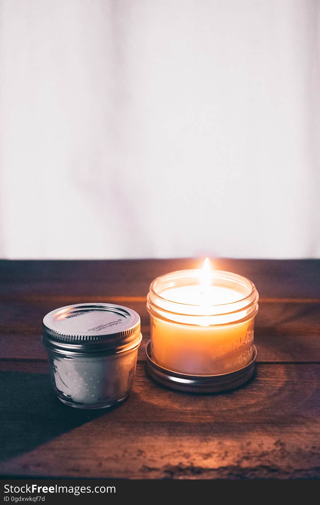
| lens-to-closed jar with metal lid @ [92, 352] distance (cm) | 45.2 |
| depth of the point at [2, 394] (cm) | 48.8 |
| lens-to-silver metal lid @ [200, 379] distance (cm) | 48.7 |
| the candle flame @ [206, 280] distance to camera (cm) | 52.7 |
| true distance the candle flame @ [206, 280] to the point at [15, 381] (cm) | 17.3 |
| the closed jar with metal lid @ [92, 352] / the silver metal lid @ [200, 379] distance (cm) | 9.0 |
